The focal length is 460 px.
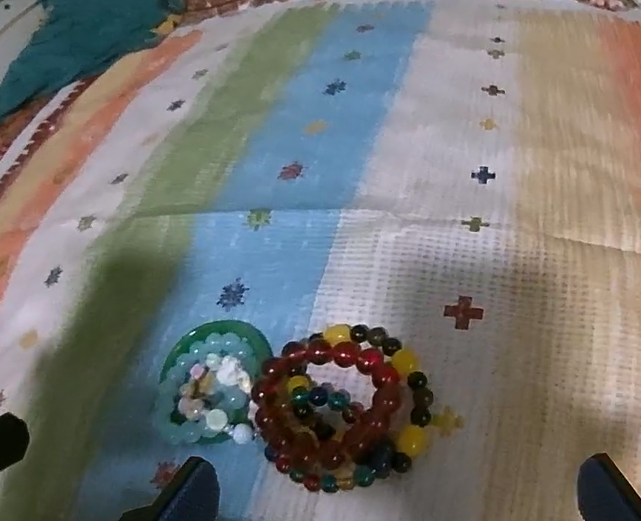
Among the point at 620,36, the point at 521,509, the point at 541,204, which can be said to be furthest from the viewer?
the point at 620,36

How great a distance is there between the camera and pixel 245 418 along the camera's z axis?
0.22 metres

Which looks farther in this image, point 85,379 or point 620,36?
point 620,36

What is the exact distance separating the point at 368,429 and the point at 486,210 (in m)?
0.15

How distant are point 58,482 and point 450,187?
12.38 inches

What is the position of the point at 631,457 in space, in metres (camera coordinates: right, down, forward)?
(0.141, 0.087, 0.158)

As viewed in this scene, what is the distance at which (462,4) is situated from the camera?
19.10 inches

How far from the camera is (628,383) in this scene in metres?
0.18

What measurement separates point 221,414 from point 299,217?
0.462 ft

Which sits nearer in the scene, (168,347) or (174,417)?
(174,417)

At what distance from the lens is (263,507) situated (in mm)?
195

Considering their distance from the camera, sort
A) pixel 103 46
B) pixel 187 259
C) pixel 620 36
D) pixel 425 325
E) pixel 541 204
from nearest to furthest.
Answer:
pixel 425 325, pixel 541 204, pixel 187 259, pixel 620 36, pixel 103 46

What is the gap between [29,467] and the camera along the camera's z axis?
0.24m

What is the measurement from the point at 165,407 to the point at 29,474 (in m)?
0.13

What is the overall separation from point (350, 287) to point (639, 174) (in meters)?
0.21

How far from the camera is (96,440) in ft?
0.79

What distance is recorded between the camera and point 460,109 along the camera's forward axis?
340 millimetres

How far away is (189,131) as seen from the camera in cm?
42.5

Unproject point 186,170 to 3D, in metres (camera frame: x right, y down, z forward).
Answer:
(-0.118, -0.081, 0.383)

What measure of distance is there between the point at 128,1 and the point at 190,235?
0.67 metres

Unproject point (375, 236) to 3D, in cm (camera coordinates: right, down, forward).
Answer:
(3.2, -1.4, 27.2)

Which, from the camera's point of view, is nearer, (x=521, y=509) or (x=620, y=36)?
(x=521, y=509)

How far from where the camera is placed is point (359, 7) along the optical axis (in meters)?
0.53
